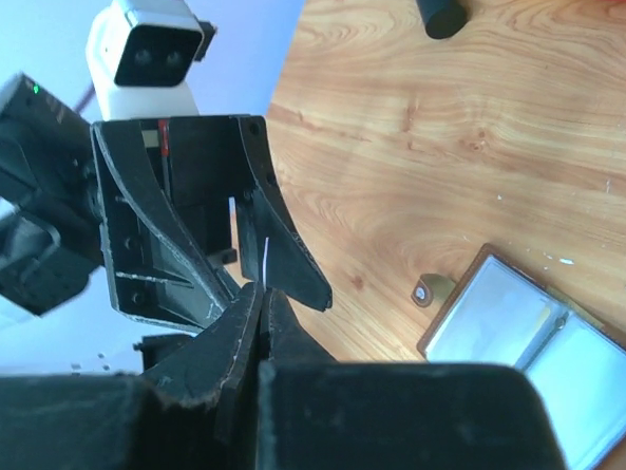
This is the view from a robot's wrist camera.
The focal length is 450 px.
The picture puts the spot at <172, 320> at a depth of twenty-two centimetres.
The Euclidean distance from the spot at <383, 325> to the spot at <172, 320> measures twenty-four centimetres.
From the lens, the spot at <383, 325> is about forty-two centimetres away.
